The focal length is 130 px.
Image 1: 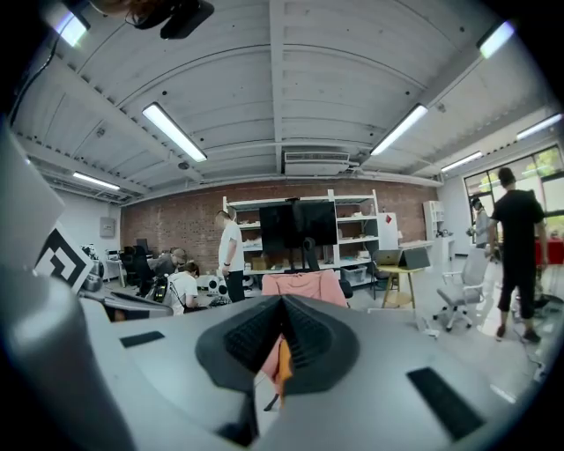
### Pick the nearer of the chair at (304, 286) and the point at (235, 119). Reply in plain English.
In the comparison between the chair at (304, 286) and the point at (235, 119), the closer to the camera is the chair at (304, 286).

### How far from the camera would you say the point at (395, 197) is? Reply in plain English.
From the viewpoint of this photo, the point at (395, 197) is 3.06 m away.

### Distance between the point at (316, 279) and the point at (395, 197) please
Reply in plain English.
The segment joining the point at (316, 279) and the point at (395, 197) has a length of 3.77 m.

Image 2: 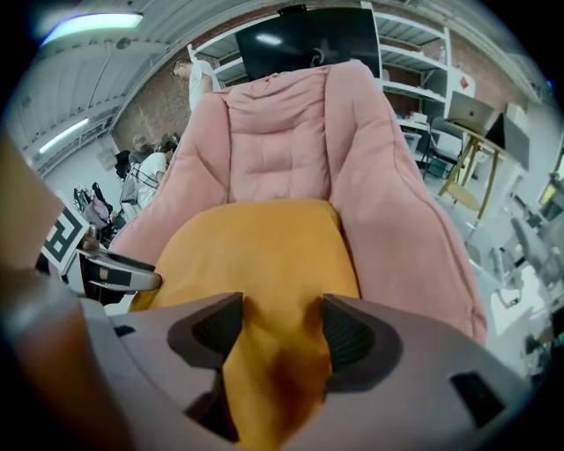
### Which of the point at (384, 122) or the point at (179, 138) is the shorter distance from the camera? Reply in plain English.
The nearer to the camera, of the point at (384, 122) and the point at (179, 138), is the point at (384, 122).

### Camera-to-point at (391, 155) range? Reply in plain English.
Measured from the camera, the point at (391, 155) is 0.16 m away.

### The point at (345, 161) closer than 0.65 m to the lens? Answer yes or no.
yes

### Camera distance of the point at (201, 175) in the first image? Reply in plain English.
From where the picture was taken, the point at (201, 175) in the first image is about 3.02 m away.

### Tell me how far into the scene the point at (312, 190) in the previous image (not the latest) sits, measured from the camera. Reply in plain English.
The depth of the point at (312, 190) in the previous image (not the latest) is 3.07 m.

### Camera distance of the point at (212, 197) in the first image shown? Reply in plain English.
The distance between the lens and the point at (212, 197) in the first image shown is 3.07 m.

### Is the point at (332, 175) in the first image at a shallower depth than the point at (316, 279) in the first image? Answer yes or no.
no

